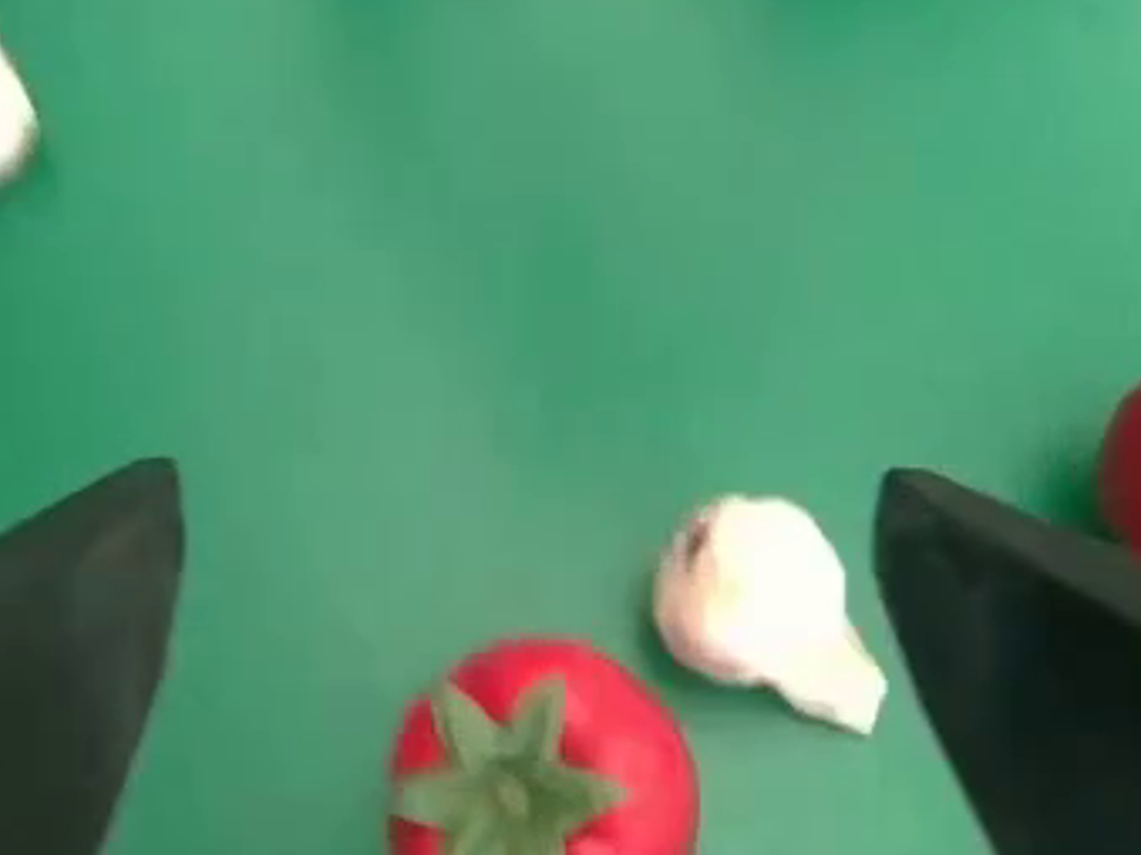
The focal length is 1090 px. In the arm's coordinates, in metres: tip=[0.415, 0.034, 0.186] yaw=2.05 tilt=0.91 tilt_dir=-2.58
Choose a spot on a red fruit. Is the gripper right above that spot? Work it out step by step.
Red fruit: pixel (546, 792)
Where the gripper would land: (553, 741)
Gap right in the picture ~ -0.001 m
Gap up in the picture ~ -0.009 m
Picture right, in the arm's axes = (cos(yaw), sin(yaw)) = (cos(2.05), sin(2.05)) = (-0.461, 0.887)
Picture up, in the arm's axes = (-sin(yaw), cos(yaw)) = (-0.887, -0.461)
Move = gap right * picture right + gap up * picture up = -0.001 * (-0.461, 0.887) + (-0.009) * (-0.887, -0.461) = (0.008, 0.003) m
New position = tip + move = (0.415, 0.034) + (0.008, 0.003) = (0.423, 0.037) m
Distance to move = sqrt(0.008**2 + 0.003**2) = 0.009 m
Lined up (within 0.02 m)? 0.009 < 0.02, so yes
